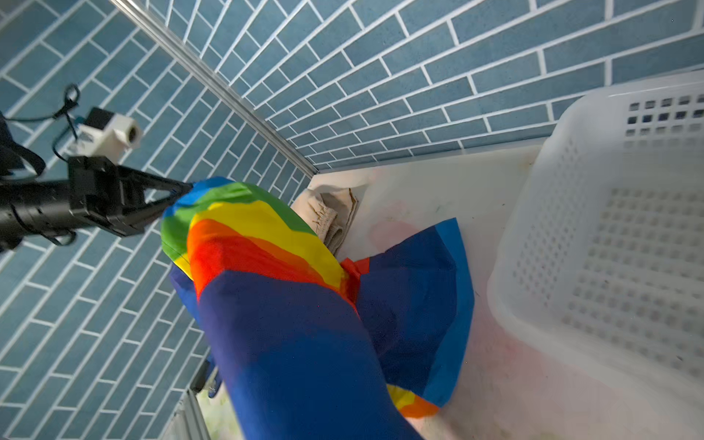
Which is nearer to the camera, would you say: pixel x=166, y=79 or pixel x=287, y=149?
pixel x=166, y=79
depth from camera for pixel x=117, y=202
around 11.5 inches
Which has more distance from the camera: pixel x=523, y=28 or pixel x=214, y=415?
pixel x=214, y=415
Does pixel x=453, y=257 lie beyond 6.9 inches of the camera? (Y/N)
Y
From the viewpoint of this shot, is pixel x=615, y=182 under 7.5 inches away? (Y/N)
N
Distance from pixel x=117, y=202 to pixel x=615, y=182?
around 23.8 inches
